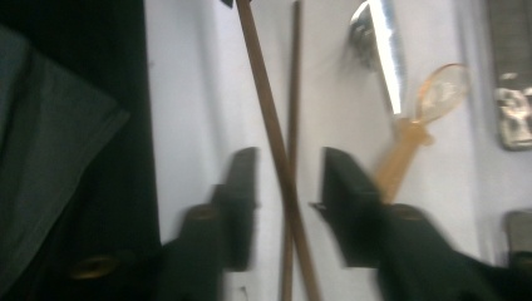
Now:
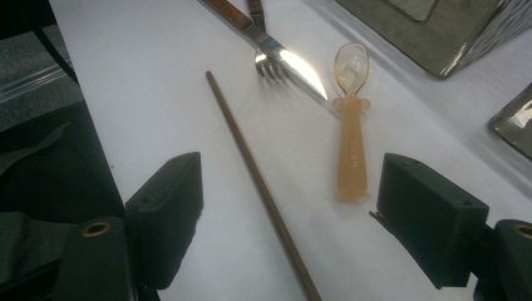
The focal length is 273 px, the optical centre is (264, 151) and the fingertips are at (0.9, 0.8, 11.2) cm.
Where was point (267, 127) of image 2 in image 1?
[326, 107]
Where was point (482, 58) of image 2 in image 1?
out of view
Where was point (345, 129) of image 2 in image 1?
[396, 156]
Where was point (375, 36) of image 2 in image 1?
[488, 64]
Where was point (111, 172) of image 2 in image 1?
[148, 68]
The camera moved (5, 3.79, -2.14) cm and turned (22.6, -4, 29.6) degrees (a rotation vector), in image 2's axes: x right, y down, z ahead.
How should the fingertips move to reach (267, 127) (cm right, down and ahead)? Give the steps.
Same point in image 1: (326, 107)
Lens distortion: small
Corrected for the turn = (326, 107) rotated by (-22.6, 4, -29.6) degrees = (342, 181)
Shift in x = 342 - 267 = 75 px
Pixels from centre = 342 - 264 = 78 px
Depth = (focal length * move right - pixels from centre * move ahead) / shift = (273 * 5 - 78 * (-2.14)) / 75 = (1365 - (-166.92)) / 75 = 1531.92 / 75 = 20.4 cm
Right of the camera = (x - centre x) * depth / focal length = (267 - 264) * 20.4 / 273 = 0.2 cm
Down from the camera = (y - centre y) * depth / focal length = (127 - 151) * 20.4 / 273 = -1.8 cm
From the fingertips = (right, down, depth) - fingertips = (0.2, -1.8, 20.4) - (0.9, 0.8, 11.2) = (-0.7, -2.6, 9.2) cm
Between the fingers? no
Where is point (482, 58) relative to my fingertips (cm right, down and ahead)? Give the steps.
Same point in image 1: out of view, so can't triangulate
Depth by eye ~ 22.7 cm
Right of the camera ~ 18.3 cm
Down from the camera ~ -7.8 cm
From the fingertips = (right, down, depth) - fingertips = (18.3, -7.8, 22.7) - (0.9, 0.8, 11.2) = (17.4, -8.6, 11.5) cm
Between the fingers? no
